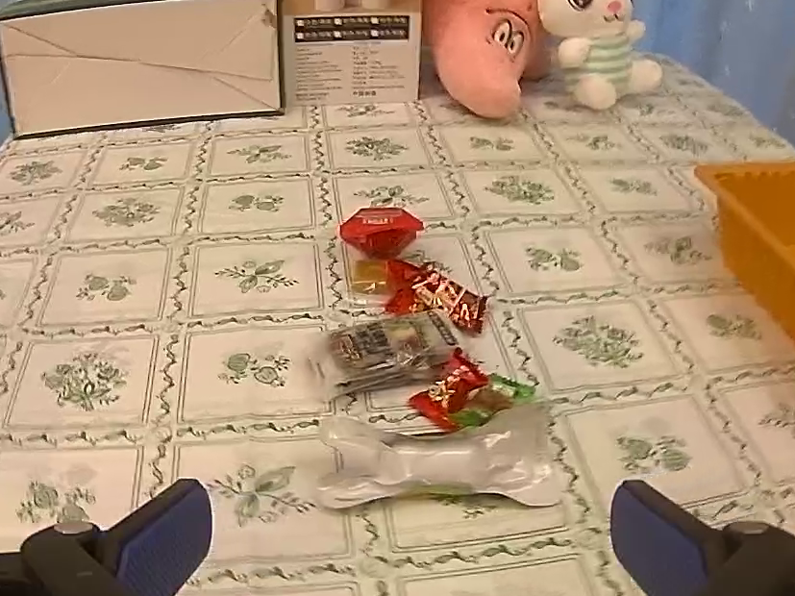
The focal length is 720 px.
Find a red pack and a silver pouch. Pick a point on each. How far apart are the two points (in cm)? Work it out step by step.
Red pack: pixel (381, 229), depth: about 45.1 cm
Silver pouch: pixel (443, 469), depth: about 32.9 cm
Difference across the image: about 13.0 cm
Depth difference = 45.1 - 32.9 = 12.2 cm
Distance = sqrt(difference across the image^2 + depth difference^2) = sqrt(13.0^2 + 12.2^2) = 17.8 cm
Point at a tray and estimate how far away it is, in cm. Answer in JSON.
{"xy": [769, 188], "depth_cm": 50.1}
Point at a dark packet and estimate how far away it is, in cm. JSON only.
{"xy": [385, 349], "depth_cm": 38.7}
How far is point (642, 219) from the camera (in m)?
0.542
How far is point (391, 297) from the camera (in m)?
0.451
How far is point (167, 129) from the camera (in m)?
0.636
